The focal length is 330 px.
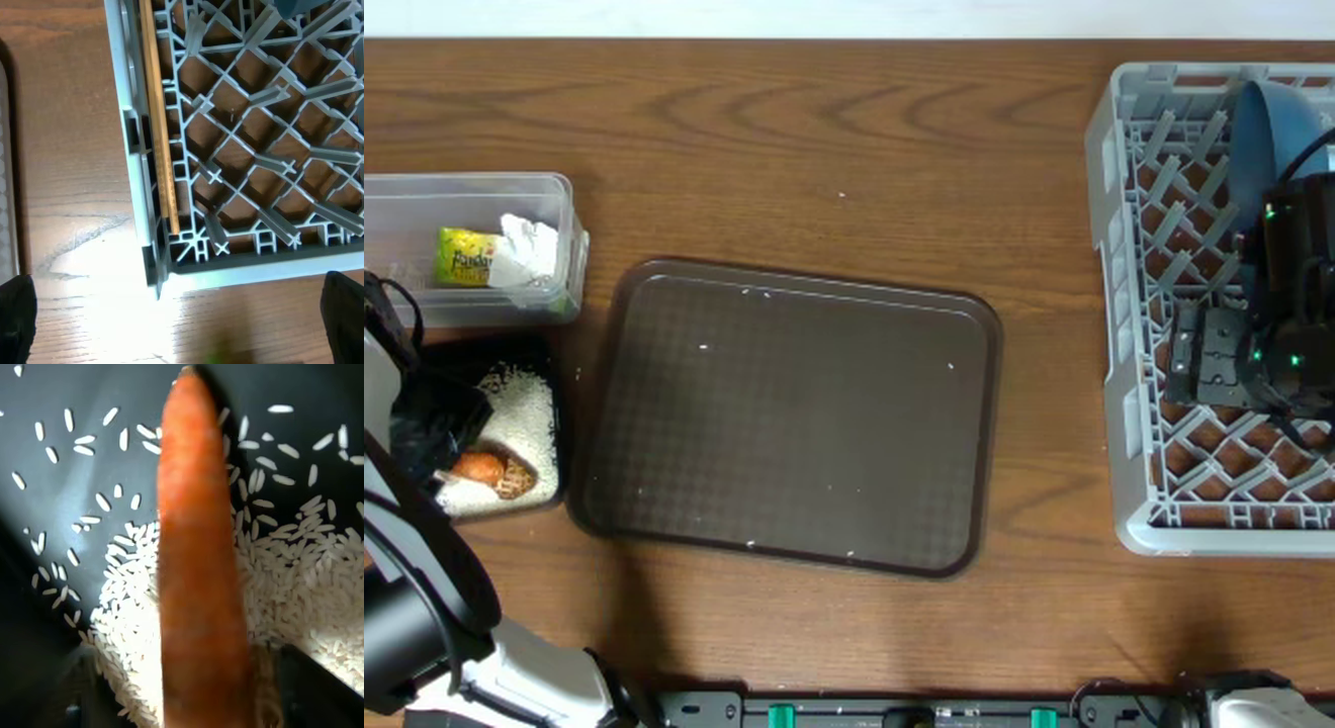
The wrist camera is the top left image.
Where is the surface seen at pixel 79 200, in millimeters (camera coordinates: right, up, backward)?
(-103, -19, -327)

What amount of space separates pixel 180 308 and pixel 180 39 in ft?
0.875

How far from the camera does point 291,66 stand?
12.22 inches

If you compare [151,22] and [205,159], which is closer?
[151,22]

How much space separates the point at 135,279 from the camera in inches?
13.43

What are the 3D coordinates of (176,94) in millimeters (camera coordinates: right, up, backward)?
(-5, 79, -297)

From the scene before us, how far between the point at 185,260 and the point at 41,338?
0.180 metres

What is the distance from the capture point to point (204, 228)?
0.316 metres

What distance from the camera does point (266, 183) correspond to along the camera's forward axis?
12.91 inches

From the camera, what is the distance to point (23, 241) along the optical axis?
1.087 feet

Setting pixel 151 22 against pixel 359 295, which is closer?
pixel 359 295

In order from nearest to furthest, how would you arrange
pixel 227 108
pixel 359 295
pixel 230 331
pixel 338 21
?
pixel 359 295
pixel 338 21
pixel 227 108
pixel 230 331

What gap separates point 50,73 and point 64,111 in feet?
0.124

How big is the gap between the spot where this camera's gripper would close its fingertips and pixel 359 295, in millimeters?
48

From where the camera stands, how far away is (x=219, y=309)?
1.146 ft

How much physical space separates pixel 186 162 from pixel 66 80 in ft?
0.454

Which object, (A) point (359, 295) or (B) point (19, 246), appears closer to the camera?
(A) point (359, 295)

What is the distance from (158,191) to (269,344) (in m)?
0.211

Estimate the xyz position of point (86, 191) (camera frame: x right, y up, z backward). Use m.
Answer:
(-0.095, -0.010, -0.326)

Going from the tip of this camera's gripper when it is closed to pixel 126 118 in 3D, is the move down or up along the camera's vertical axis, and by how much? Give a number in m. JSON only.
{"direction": "up", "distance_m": 0.077}

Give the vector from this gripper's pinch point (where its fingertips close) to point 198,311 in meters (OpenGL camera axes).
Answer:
(0.019, -0.102, -0.254)

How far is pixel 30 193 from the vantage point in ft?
1.058

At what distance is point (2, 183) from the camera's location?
318 mm

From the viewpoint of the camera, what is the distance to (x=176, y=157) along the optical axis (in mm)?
312

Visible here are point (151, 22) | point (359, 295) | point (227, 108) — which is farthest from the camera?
point (227, 108)

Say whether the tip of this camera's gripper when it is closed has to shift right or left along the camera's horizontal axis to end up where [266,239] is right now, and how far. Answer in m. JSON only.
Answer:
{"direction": "right", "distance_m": 0.084}

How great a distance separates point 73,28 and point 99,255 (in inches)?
8.72
